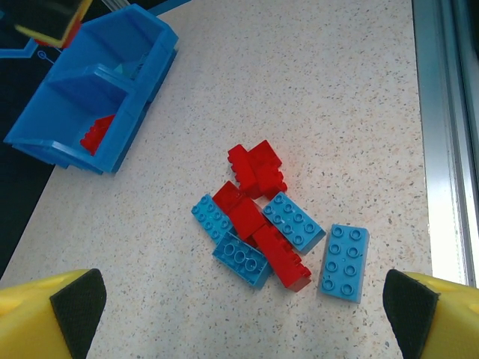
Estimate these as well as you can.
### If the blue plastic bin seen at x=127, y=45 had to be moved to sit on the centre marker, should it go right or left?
right

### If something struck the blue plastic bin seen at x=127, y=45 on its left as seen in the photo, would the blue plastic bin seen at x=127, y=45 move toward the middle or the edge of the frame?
the middle

